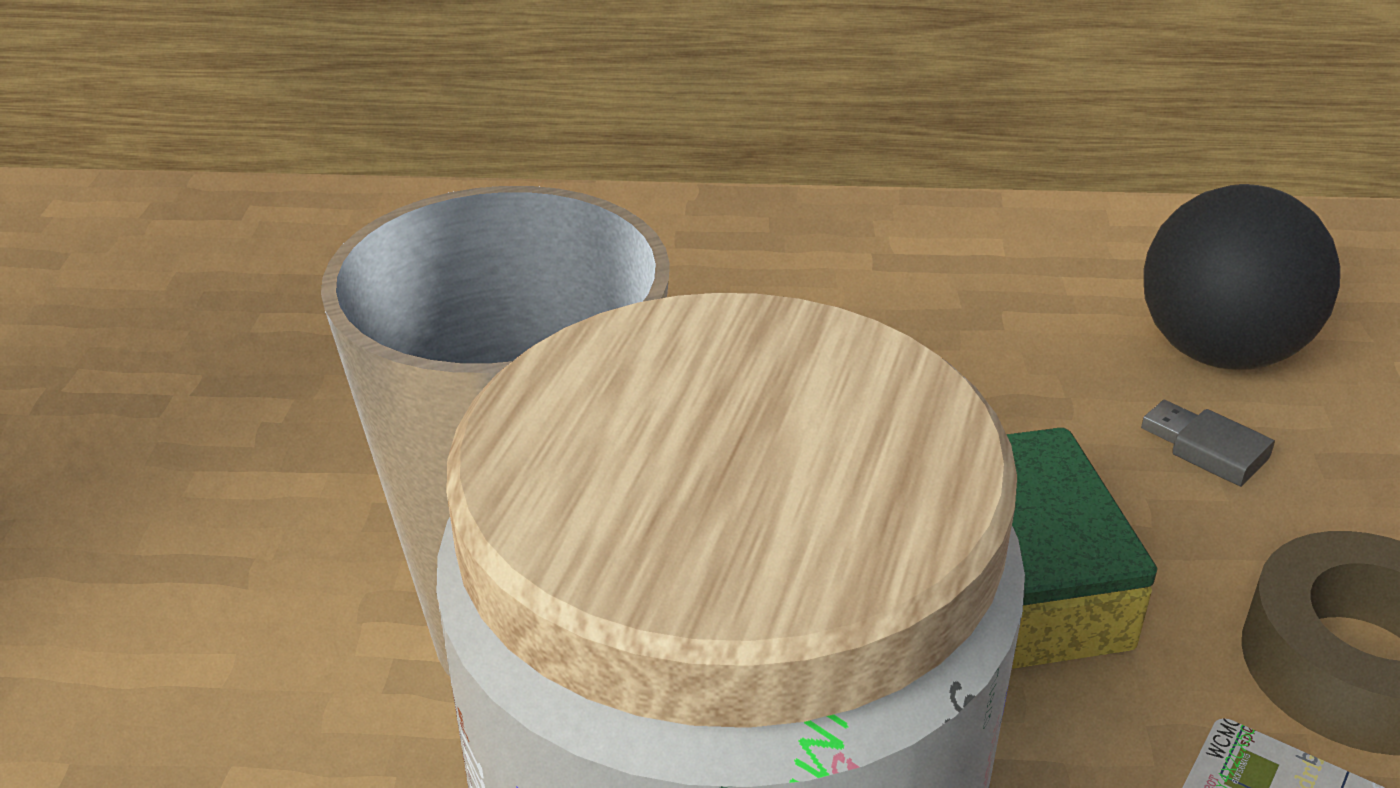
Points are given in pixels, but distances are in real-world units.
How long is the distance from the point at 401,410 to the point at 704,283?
0.221 m

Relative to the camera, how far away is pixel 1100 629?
347 mm

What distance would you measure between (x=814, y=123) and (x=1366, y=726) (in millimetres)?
483

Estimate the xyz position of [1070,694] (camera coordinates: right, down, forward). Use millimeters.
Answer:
(89, 73, 346)

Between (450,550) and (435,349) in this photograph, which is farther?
(435,349)

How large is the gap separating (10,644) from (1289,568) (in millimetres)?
319

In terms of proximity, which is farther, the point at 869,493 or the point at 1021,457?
the point at 1021,457

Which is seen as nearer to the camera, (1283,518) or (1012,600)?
(1012,600)

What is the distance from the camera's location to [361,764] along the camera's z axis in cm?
33.0

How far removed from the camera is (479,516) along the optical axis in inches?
7.23

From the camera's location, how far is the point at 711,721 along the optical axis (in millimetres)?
172

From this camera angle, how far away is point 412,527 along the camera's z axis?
0.311 m

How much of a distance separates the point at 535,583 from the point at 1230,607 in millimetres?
252

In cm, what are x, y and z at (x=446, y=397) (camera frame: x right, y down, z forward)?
(-4.9, 0.1, 27.5)

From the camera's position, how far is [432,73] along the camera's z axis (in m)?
0.742

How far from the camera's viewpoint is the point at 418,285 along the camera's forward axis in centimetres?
32.6

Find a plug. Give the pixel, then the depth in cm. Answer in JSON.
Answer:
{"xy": [1210, 441], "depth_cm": 41.0}

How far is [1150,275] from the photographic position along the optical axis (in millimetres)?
438
